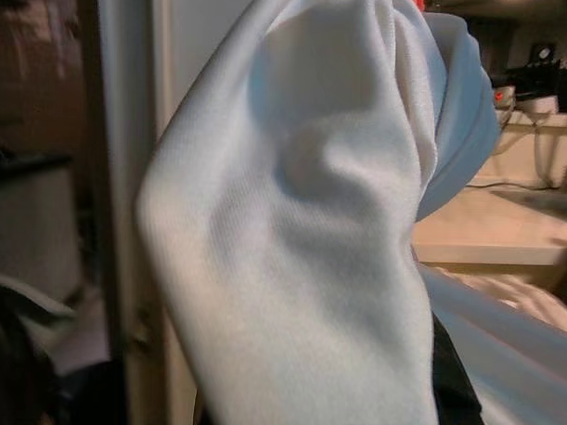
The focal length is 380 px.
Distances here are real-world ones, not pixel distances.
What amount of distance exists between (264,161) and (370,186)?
2.1 cm

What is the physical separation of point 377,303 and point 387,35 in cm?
5.8

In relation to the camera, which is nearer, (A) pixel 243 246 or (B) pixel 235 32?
(A) pixel 243 246

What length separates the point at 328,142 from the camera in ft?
0.246

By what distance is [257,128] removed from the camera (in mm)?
78

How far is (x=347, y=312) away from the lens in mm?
63

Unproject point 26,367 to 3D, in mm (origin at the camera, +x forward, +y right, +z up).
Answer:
(263, -177, -107)

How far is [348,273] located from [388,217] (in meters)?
0.012

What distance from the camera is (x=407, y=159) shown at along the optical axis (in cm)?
7.1

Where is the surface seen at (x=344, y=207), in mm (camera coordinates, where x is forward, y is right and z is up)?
(68, 11, 1)

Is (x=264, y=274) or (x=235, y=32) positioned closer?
(x=264, y=274)

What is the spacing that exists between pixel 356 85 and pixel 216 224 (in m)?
0.042

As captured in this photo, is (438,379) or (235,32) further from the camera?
(235,32)

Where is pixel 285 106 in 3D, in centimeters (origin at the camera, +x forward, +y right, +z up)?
(8.2, 0.0, 2.3)

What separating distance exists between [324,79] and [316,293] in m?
0.047

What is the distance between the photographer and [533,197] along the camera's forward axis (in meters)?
0.898

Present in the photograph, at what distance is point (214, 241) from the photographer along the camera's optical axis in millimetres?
65

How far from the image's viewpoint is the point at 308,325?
62mm

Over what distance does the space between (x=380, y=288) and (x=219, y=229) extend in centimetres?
2.9

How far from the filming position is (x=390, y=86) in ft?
0.260

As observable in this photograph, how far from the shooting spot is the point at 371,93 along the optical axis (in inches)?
3.09
